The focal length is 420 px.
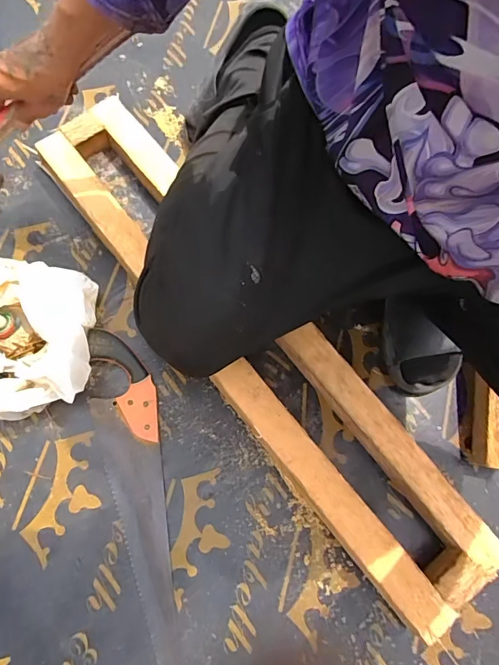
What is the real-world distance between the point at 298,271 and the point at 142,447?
32.3cm

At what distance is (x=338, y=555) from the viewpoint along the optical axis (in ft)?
1.872

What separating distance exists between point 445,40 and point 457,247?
0.397 ft

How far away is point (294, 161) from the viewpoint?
392 millimetres

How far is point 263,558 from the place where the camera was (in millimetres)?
553

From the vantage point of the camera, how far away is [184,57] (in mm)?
719

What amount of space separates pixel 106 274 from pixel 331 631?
1.879 ft

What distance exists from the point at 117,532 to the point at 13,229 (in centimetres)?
46.9

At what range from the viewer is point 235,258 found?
40.9 cm

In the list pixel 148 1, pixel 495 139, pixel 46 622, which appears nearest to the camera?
pixel 495 139

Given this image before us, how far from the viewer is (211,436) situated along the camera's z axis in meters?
0.583

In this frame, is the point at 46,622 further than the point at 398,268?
Yes

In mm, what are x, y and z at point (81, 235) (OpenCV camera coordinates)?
(-263, -152, 624)

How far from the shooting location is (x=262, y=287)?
1.372ft

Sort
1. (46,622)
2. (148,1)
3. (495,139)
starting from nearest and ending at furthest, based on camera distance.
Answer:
(495,139) < (148,1) < (46,622)

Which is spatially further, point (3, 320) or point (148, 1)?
point (3, 320)

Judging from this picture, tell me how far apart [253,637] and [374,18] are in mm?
649

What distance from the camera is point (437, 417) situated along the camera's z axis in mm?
646

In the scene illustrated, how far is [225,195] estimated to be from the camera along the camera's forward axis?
407 mm

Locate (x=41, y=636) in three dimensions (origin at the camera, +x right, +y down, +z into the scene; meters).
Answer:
(-0.256, 0.373, 0.493)

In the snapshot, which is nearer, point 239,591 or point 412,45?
point 412,45

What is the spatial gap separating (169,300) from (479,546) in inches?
19.47

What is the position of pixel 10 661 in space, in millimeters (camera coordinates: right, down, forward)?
(-289, 397, 481)
